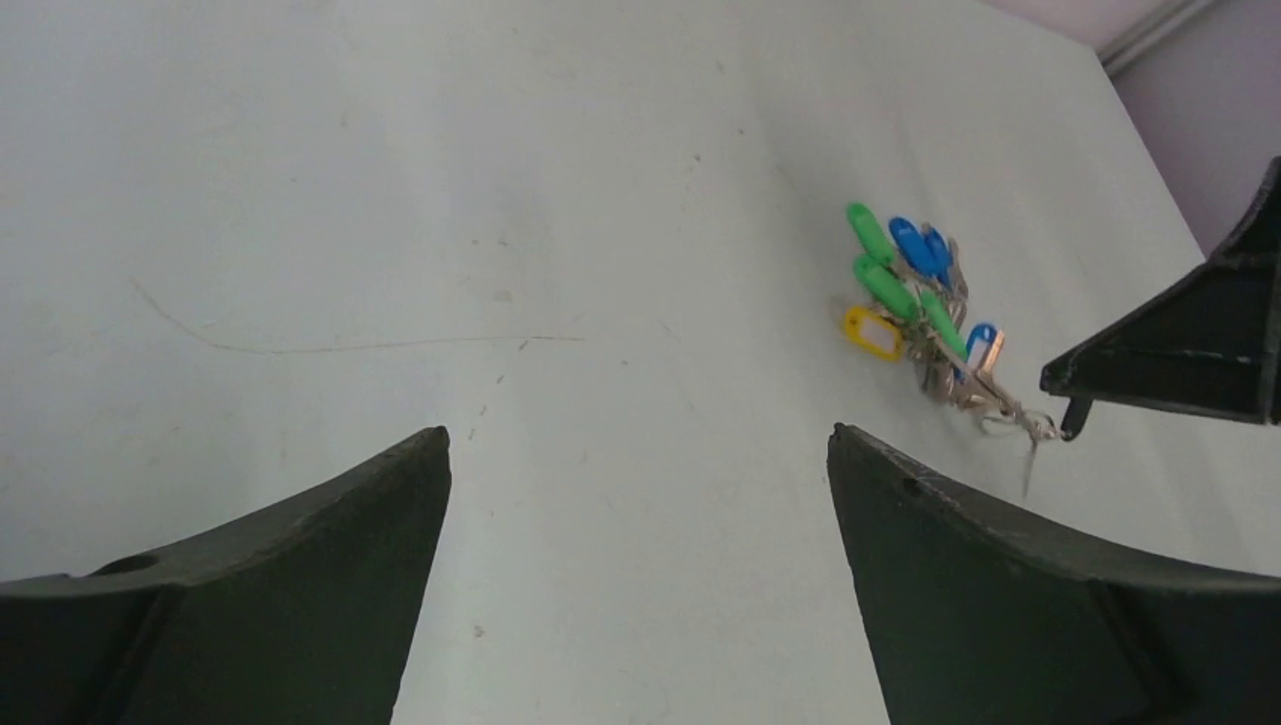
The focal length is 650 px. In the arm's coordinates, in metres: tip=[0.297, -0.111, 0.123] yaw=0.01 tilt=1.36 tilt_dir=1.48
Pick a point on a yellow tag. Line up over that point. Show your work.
Yellow tag: at (873, 333)
Spot straight below the gripper: (508, 540)
Error right in the image ≈ 0.201 m
Error up in the image ≈ 0.133 m
Image right, in the arm's axes = (cos(yaw), sin(yaw)) = (cos(0.01), sin(0.01)) = (1.000, 0.010)
Image up, in the arm's axes = (-sin(yaw), cos(yaw)) = (-0.010, 1.000)
Move = error right × image right + error up × image up = 0.201 × (1.000, 0.010) + 0.133 × (-0.010, 1.000) = (0.200, 0.135) m
Goal = tip + move = (0.297, -0.111) + (0.200, 0.135) = (0.497, 0.024) m
Length of the move = √(0.200² + 0.135²) = 0.241 m
Lined up to begin with (within 0.02 m)? 0.241 ≥ 0.02, so no
